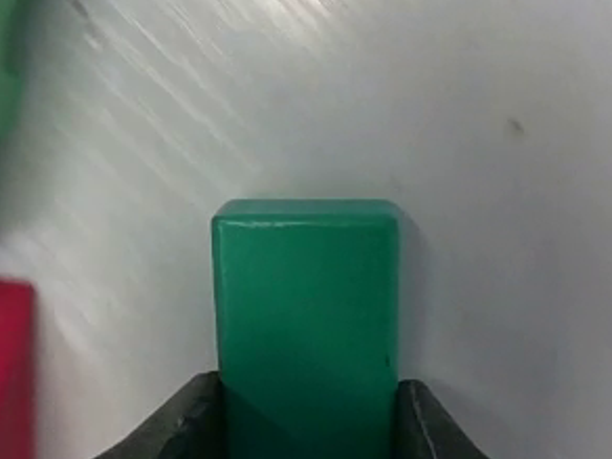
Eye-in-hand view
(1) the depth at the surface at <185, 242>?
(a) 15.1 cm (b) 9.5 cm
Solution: (a) 15.1 cm
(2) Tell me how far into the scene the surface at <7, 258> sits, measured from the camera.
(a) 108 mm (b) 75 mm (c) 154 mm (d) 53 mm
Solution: (c) 154 mm
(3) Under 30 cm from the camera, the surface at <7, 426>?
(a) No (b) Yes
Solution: (b) Yes
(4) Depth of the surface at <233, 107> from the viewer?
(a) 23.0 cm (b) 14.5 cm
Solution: (b) 14.5 cm
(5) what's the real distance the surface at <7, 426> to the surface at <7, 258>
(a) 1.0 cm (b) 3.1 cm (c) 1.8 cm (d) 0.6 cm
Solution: (b) 3.1 cm
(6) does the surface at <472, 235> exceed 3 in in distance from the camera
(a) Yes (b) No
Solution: (a) Yes
